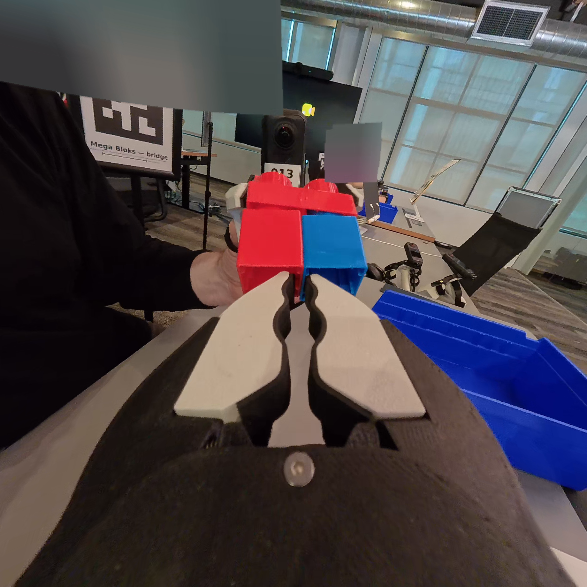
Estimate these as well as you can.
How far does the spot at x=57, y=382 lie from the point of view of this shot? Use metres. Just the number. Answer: 0.27
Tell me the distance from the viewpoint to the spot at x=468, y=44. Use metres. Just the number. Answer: 3.56
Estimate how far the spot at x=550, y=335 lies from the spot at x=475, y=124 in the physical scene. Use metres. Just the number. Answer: 3.49
